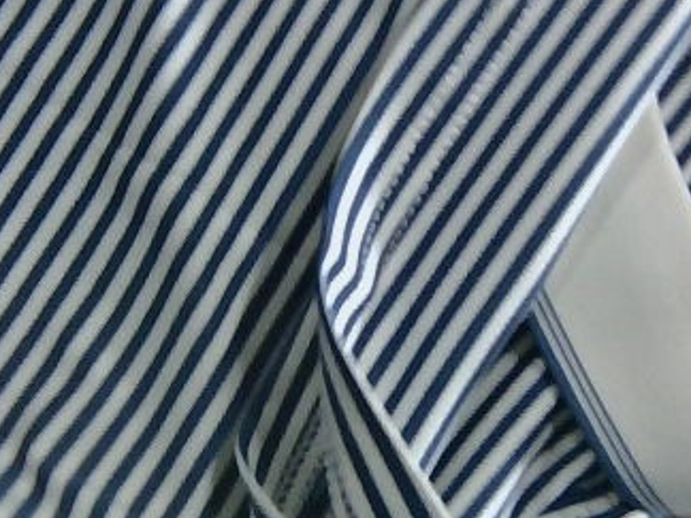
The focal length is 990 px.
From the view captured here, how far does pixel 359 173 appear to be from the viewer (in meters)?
0.201

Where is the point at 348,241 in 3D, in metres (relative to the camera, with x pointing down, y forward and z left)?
(-0.003, 0.198, -0.001)

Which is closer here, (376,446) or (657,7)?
(376,446)

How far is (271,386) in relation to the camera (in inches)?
7.73

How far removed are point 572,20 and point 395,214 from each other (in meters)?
0.054

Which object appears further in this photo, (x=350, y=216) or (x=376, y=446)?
(x=350, y=216)

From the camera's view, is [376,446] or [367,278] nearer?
[376,446]

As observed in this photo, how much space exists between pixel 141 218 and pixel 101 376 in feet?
0.107

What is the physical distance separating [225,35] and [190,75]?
0.012 metres

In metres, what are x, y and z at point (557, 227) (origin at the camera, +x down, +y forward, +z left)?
(-0.006, 0.197, -0.043)

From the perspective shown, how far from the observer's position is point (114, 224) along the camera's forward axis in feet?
0.661

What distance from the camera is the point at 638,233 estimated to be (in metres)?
0.200

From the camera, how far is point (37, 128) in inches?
8.04

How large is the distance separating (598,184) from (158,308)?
0.303 ft

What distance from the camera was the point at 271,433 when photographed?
0.195 metres

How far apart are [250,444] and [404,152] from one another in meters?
0.067

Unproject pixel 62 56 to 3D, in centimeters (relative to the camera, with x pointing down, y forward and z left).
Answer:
(-4.2, 20.6, 5.8)

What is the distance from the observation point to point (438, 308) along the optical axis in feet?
0.647

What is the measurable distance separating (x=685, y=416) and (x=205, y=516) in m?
0.096

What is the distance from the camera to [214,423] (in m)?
0.196

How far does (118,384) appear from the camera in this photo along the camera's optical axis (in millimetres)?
198
